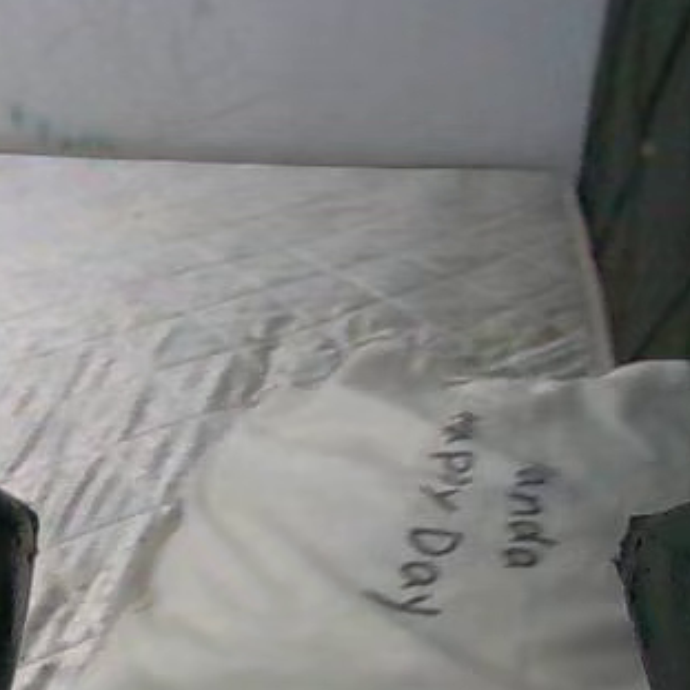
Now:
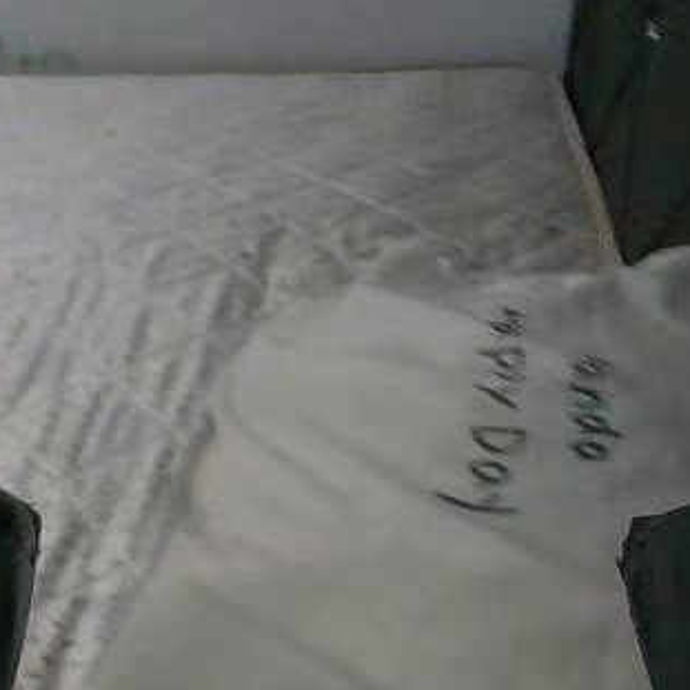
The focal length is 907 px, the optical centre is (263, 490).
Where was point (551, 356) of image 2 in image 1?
[499, 462]
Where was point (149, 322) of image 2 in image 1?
[150, 400]
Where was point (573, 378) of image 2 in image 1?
[517, 485]
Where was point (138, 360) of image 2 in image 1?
[135, 436]
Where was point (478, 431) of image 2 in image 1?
[415, 532]
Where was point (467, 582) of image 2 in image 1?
[381, 680]
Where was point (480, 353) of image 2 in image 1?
[431, 456]
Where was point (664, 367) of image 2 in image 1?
[611, 477]
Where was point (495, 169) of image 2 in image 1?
[502, 268]
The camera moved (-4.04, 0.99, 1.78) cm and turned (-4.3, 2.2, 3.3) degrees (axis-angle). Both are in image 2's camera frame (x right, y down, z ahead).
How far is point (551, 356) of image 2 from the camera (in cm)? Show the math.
In image 1: (499, 462)
Lens distortion: small
Corrected for the turn = (499, 462) rotated by (4.3, -2.2, -3.3) degrees = (459, 382)
Parallax in x = 459 - 551 = -92 px
Pixels from centre = 459 - 263 = 196 px
Depth = (focal length × move right - pixels from centre × move ahead) / parallax = (907 × (-4.04) - 196 × 1.78) / (-92) = (-3664.28 - 348.88) / (-92) = -4013.16 / (-92) = 43.6 cm
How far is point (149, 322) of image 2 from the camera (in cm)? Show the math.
In image 1: (150, 400)
Lens distortion: small
Corrected for the turn = (150, 400) rotated by (4.3, -2.2, -3.3) degrees = (106, 338)
Parallax in x = 106 - 149 = -43 px
Pixels from centre = 106 - 263 = -157 px
Depth = (focal length × move right - pixels from centre × move ahead) / parallax = (907 × (-4.04) - (-157) × 1.78) / (-43) = (-3664.28 - (-279.46)) / (-43) = -3384.82 / (-43) = 78.7 cm
